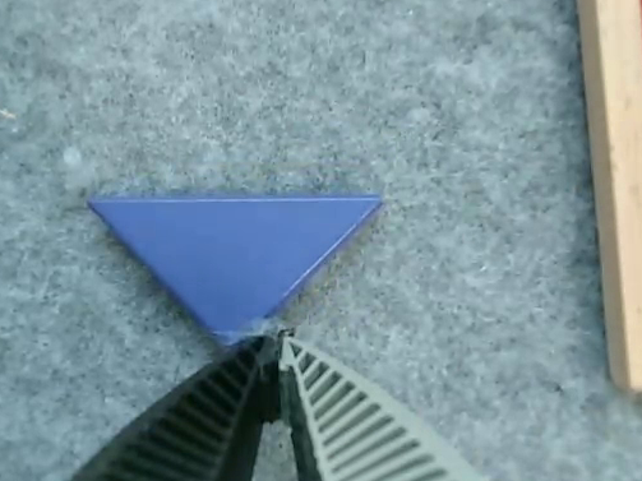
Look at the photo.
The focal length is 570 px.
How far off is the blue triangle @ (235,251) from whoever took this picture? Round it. The camera is 0.12 m from the blue triangle @ (235,251).
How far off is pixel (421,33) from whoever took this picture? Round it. The camera is 0.13 m from pixel (421,33).
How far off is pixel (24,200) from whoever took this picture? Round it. The camera is 0.13 m from pixel (24,200).
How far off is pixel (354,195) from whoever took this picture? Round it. The camera is 0.12 m from pixel (354,195).
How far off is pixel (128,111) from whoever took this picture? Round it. The camera is 0.13 m from pixel (128,111).
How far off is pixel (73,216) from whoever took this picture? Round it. The camera is 0.13 m from pixel (73,216).
